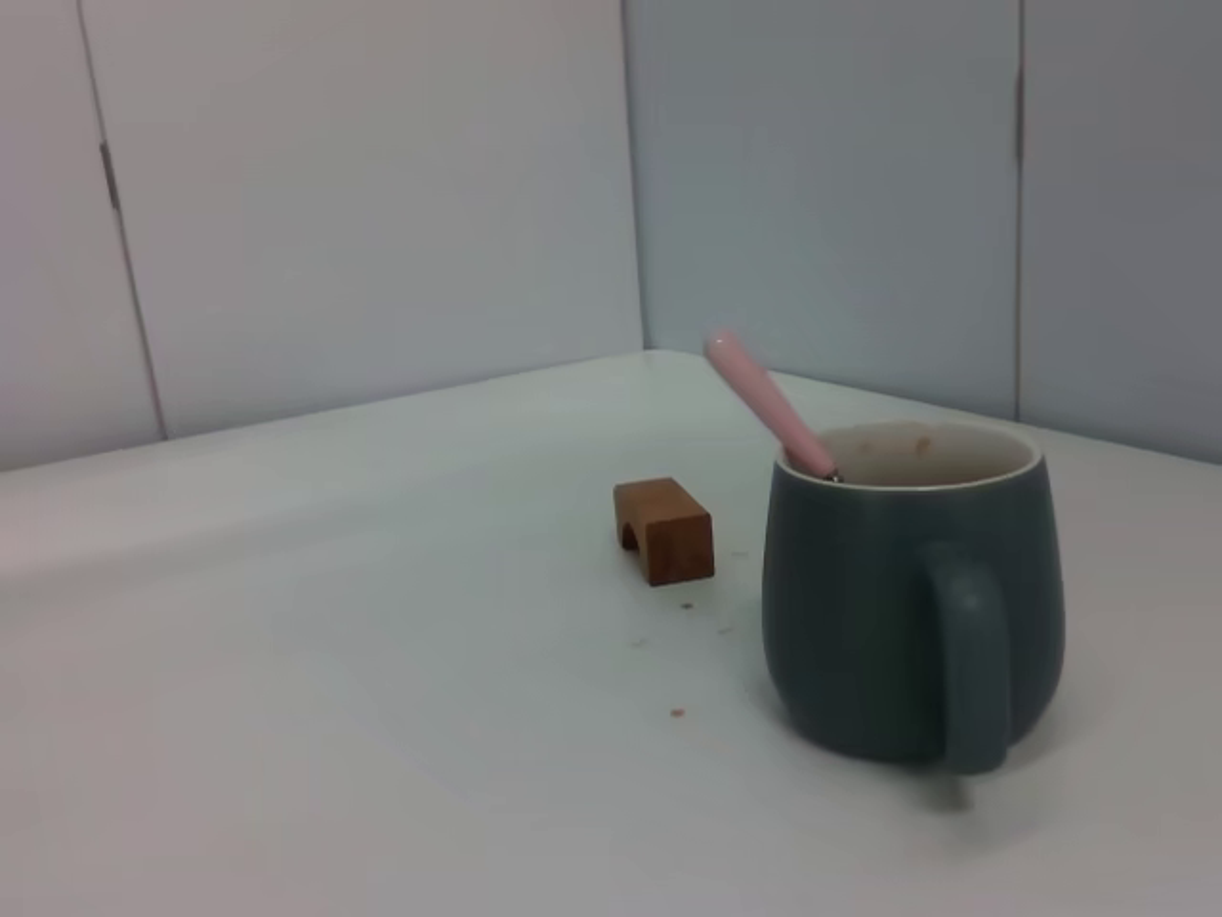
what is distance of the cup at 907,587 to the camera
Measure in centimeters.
Approx. 31.4 centimeters
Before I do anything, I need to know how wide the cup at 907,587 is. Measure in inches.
Approx. 3.3 inches
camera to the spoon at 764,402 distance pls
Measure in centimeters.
Approx. 36.2 centimeters
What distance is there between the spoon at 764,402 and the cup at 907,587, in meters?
Approx. 0.078 meters
